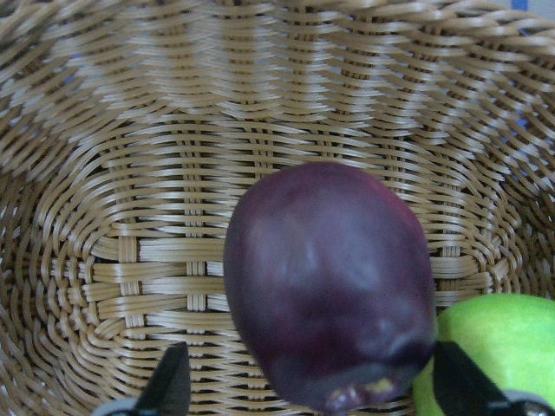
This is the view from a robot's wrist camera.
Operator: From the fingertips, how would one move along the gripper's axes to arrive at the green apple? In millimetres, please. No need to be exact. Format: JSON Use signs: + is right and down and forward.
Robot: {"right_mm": 69, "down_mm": -16, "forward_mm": -15}
